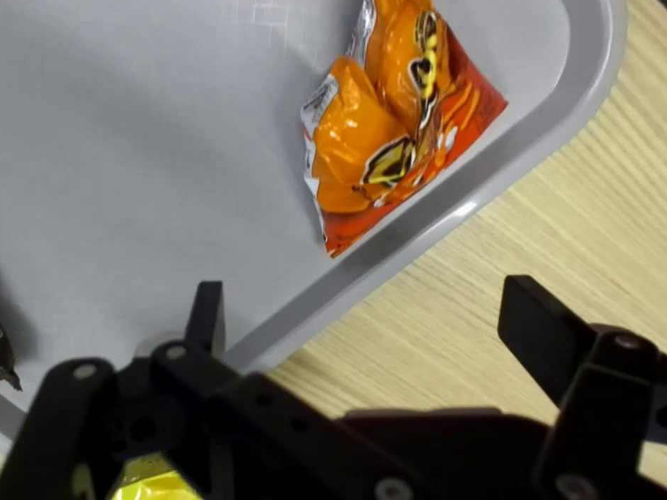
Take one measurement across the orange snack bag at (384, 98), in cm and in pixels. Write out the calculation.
True size ≈ 8.2 cm
Endpoints: (306, 161), (457, 40)
Size in pixels = √((457 − 306)² + (161 − 40)²) = 193 px
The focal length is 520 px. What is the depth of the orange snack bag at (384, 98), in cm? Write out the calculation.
Distance = focal length × true size ÷ size in pixels = 520 × 8.2 ÷ 193 = 22.1 cm
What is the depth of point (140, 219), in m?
0.28
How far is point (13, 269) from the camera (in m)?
0.28
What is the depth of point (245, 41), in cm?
25.3
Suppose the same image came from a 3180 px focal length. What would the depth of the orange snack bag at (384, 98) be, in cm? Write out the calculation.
Distance = focal length × true size ÷ size in pixels = 3180 × 8.2 ÷ 193 = 135.1 cm
